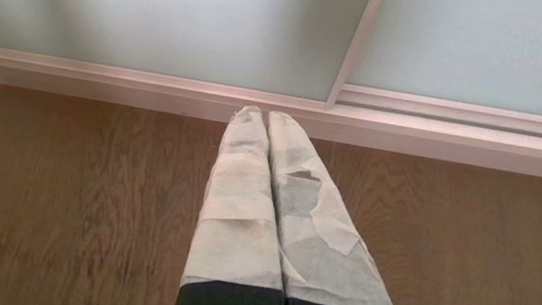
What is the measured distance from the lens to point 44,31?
667 millimetres

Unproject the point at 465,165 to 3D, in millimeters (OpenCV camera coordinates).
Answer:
(334, 22, 863)

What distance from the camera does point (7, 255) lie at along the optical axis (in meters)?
0.65

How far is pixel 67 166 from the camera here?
0.73 m

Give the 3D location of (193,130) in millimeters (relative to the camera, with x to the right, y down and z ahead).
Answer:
(-132, -35, 790)

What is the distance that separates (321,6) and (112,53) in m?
0.33

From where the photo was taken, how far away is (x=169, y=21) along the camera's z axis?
0.62 m

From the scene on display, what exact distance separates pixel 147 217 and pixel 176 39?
268 mm

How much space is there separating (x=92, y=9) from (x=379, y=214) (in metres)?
0.54

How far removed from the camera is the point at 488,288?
2.528 ft

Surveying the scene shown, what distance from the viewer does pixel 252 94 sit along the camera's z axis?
2.464 feet

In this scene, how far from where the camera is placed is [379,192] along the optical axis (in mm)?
816

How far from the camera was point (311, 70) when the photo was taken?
68.7 cm

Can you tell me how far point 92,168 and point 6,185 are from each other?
0.441 ft

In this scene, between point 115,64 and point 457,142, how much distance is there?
56.3 cm

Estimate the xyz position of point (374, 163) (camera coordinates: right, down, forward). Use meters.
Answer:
(0.175, 0.020, 0.838)

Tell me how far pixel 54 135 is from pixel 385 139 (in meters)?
0.55

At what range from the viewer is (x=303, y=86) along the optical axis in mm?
725
